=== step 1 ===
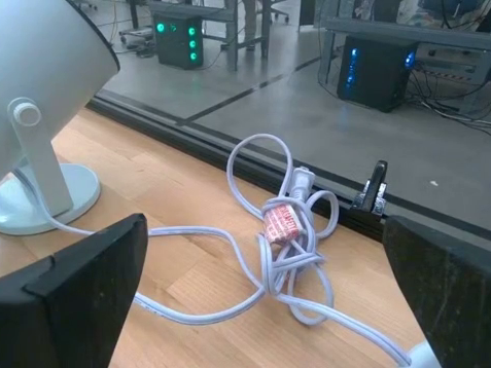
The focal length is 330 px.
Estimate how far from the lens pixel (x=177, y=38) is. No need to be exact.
130 inches
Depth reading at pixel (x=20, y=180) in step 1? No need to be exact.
12 inches
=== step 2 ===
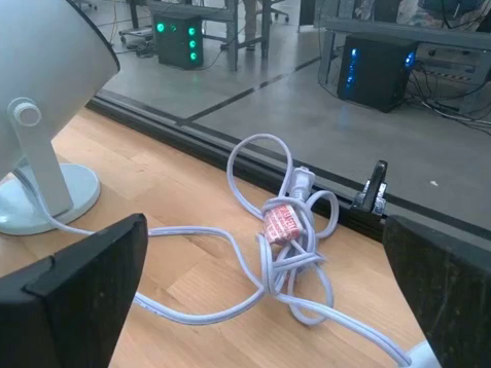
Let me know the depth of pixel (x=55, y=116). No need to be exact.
10 inches
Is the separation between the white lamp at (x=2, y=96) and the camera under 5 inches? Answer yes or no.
no
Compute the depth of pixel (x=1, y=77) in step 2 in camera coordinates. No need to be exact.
9 inches
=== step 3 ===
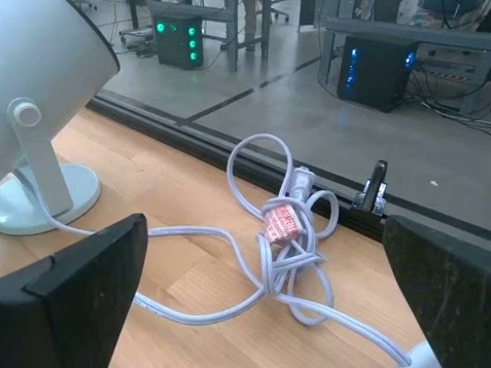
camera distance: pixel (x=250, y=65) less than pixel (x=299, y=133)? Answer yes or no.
no
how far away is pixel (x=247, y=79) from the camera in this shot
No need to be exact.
123 inches
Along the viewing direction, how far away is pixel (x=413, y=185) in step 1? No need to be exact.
71 inches
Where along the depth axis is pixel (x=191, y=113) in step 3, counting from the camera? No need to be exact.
101 inches
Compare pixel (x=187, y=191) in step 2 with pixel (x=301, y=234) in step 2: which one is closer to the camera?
pixel (x=301, y=234) in step 2
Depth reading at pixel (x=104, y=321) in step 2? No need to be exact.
3 inches
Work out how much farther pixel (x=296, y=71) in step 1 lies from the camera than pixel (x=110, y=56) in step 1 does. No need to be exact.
118 inches
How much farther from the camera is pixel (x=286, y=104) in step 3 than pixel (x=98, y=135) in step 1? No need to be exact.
89 inches
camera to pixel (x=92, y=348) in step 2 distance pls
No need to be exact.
3 inches
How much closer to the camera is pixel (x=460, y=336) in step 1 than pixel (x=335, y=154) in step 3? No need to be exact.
79 inches
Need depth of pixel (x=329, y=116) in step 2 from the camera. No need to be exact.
99 inches
